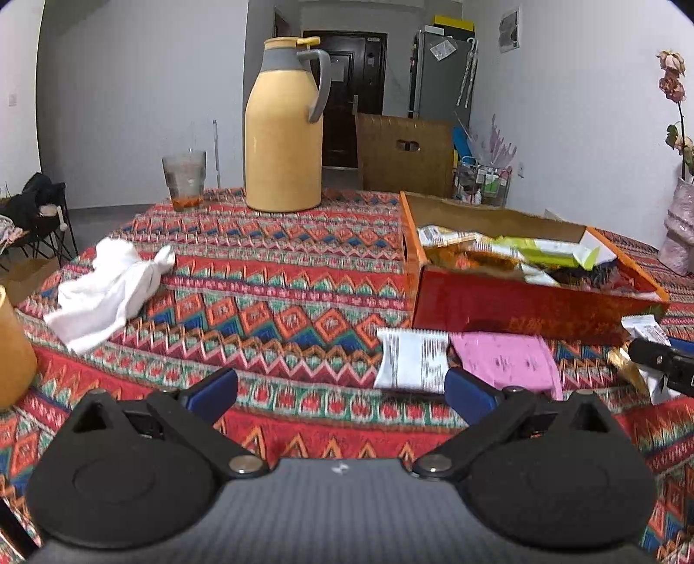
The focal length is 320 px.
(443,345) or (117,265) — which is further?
(117,265)

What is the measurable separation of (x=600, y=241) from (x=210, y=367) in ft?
1.749

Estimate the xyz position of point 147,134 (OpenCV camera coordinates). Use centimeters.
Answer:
(-176.8, -140.9, 231.0)

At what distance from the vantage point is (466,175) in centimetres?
203.4

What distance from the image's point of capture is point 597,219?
1.002 m

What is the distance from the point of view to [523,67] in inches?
57.54

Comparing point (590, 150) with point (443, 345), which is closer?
point (443, 345)

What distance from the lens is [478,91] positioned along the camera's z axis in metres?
2.285

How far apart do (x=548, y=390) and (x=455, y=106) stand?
120.16 inches

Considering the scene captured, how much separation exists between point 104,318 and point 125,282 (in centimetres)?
4.2

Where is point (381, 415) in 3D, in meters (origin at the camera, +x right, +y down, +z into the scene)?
(0.026, 0.085, 0.205)

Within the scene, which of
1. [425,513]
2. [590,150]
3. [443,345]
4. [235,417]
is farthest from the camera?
[590,150]

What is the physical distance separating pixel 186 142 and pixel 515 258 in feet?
9.489

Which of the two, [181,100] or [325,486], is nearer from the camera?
[325,486]

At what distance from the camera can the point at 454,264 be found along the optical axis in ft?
0.887

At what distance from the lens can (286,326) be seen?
281 millimetres

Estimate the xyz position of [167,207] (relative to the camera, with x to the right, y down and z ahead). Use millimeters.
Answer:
(-344, -161, 558)

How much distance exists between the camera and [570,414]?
0.232 ft

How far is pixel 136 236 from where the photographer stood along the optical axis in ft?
1.441

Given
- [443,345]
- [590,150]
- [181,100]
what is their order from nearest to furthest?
[443,345], [590,150], [181,100]

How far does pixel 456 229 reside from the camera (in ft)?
1.452

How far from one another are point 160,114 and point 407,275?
294.1cm

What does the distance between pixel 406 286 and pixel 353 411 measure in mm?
160
